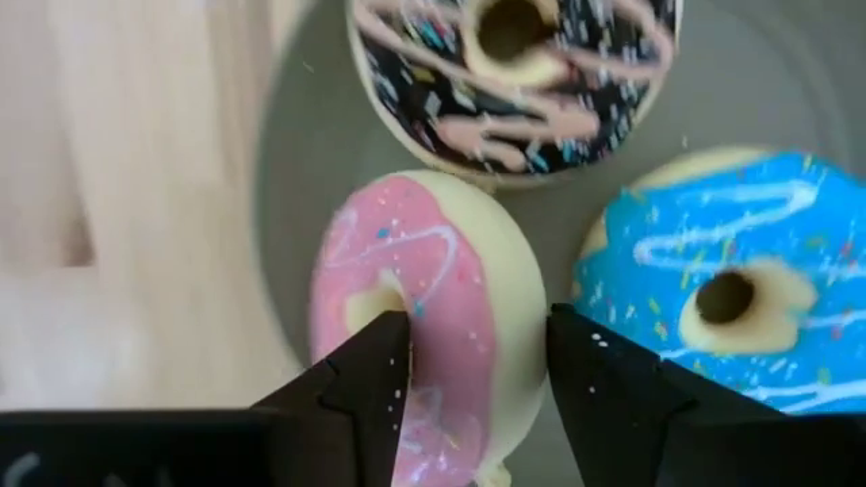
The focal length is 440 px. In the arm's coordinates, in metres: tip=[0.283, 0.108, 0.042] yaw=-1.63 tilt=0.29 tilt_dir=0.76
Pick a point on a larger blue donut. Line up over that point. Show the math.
Larger blue donut: pixel (789, 190)
Where the gripper would land: (476, 319)
Error right in the image ≈ 0.074 m
Error up in the image ≈ 0.032 m
Image right, in the arm's axes = (cos(yaw), sin(yaw)) = (cos(-1.63), sin(-1.63)) = (-0.059, -0.998)
Image up, in the arm's axes = (-sin(yaw), cos(yaw)) = (0.998, -0.059)
Move = error right * image right + error up * image up = 0.074 * (-0.059, -0.998) + 0.032 * (0.998, -0.059) = (0.028, -0.076) m
Target = tip + move = (0.283, 0.108) + (0.028, -0.076) = (0.311, 0.032) m
Distance to move = sqrt(0.028^2 + (-0.076)^2) = 0.081 m
Lined up already (within 0.02 m)? 0.081 >= 0.02, so no
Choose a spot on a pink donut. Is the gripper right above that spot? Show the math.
Pink donut: pixel (425, 254)
Where the gripper would land: (476, 319)
Error right in the image ≈ -0.011 m
Error up in the image ≈ 0.017 m
Image right, in the arm's axes = (cos(yaw), sin(yaw)) = (cos(-1.63), sin(-1.63)) = (-0.059, -0.998)
Image up, in the arm's axes = (-sin(yaw), cos(yaw)) = (0.998, -0.059)
Move = error right * image right + error up * image up = -0.011 * (-0.059, -0.998) + 0.017 * (0.998, -0.059) = (0.018, 0.010) m
Target = tip + move = (0.283, 0.108) + (0.018, 0.010) = (0.301, 0.118) m
Distance to move = sqrt(0.018^2 + 0.010^2) = 0.021 m
Lined up (within 0.02 m)? 0.021 >= 0.02, so no
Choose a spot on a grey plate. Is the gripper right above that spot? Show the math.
Grey plate: pixel (765, 88)
Where the gripper would land: (476, 319)
Error right in the image ≈ 0.076 m
Error up in the image ≈ 0.061 m
Image right, in the arm's axes = (cos(yaw), sin(yaw)) = (cos(-1.63), sin(-1.63)) = (-0.059, -0.998)
Image up, in the arm's axes = (-sin(yaw), cos(yaw)) = (0.998, -0.059)
Move = error right * image right + error up * image up = 0.076 * (-0.059, -0.998) + 0.061 * (0.998, -0.059) = (0.056, -0.079) m
Target = tip + move = (0.283, 0.108) + (0.056, -0.079) = (0.339, 0.029) m
Distance to move = sqrt(0.056^2 + (-0.079)^2) = 0.097 m
Lined up (within 0.02 m)? 0.097 >= 0.02, so no
